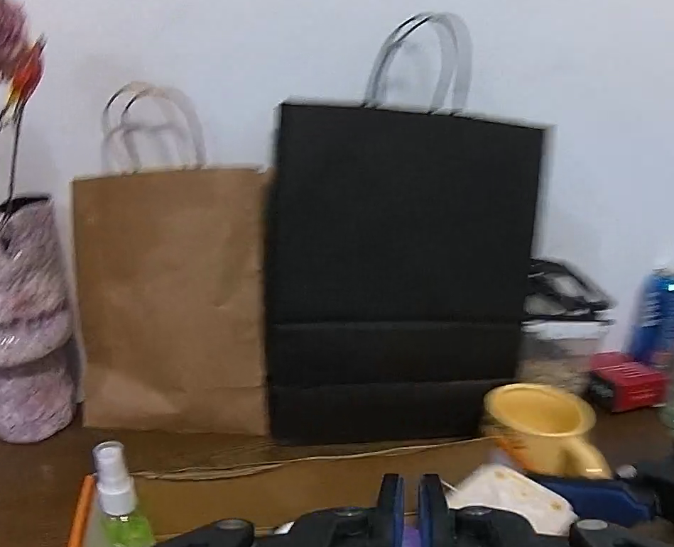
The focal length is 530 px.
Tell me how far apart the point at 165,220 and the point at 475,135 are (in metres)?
0.302

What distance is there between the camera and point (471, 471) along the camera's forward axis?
40.7 cm

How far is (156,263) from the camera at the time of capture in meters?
0.507

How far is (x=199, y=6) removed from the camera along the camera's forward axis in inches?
19.71

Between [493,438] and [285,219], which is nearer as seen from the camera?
[493,438]

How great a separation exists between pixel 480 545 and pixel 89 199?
522mm

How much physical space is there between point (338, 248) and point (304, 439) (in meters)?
0.195

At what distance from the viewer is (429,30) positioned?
1.758 feet

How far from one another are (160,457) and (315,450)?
0.516ft

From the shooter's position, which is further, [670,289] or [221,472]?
[670,289]

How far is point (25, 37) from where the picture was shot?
0.330m

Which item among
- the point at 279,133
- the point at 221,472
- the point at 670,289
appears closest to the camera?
the point at 221,472

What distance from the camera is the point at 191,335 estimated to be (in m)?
0.514

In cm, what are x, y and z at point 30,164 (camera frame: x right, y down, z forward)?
(-34.5, -13.3, 51.7)

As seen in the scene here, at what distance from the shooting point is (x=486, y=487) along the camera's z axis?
0.178 m

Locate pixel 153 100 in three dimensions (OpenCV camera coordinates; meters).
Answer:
(-0.197, -0.187, 0.520)

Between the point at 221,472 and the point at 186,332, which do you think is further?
the point at 186,332

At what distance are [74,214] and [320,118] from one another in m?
0.275

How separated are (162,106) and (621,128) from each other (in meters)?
0.541

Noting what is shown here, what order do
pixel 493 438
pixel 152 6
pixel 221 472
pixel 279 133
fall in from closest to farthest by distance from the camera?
pixel 221 472 → pixel 493 438 → pixel 279 133 → pixel 152 6

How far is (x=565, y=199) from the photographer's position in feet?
1.995

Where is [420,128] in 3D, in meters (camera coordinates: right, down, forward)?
(0.072, -0.131, 0.461)

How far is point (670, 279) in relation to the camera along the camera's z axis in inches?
24.27
